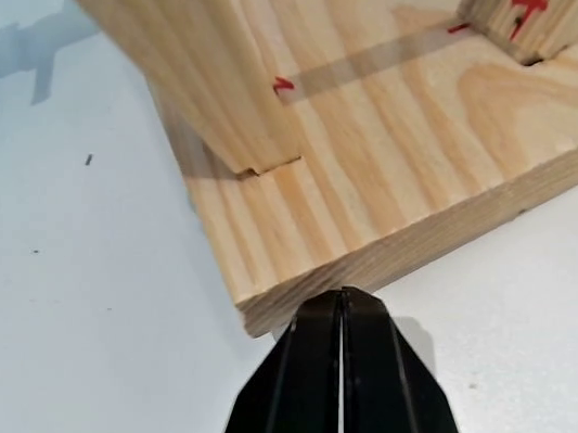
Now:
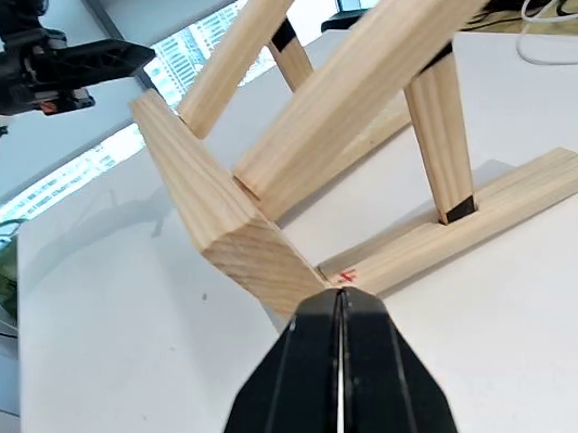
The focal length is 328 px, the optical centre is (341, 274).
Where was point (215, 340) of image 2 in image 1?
[124, 252]
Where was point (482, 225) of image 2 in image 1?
moved
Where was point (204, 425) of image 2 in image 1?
[100, 407]
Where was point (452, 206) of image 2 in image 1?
moved
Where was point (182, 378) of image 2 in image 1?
[65, 316]
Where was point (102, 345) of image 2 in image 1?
out of view
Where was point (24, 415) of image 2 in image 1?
out of view
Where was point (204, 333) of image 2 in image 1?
[106, 239]
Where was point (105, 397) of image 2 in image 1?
out of view
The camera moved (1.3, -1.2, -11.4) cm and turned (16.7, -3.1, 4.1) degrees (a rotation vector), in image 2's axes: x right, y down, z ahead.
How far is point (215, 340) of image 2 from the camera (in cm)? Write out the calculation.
Same point in image 1: (124, 252)
Lens distortion: small
With the camera's turn undone = (124, 252) rotated by (-16.7, 3.1, -4.1) degrees = (145, 363)
Shift in x = 145 - 215 = -70 px
Pixels from centre = 145 - 341 = -196 px
Depth = (focal length * move right - pixels from centre * move ahead) / shift = (328 * 1.3 - (-196) * (-11.4)) / (-70) = (426.4 - 2234.4) / (-70) = -1808 / (-70) = 25.8 cm
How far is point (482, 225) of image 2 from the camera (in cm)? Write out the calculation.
Same point in image 1: it moved, so can't triangulate
Depth by eye ~ 22.7 cm
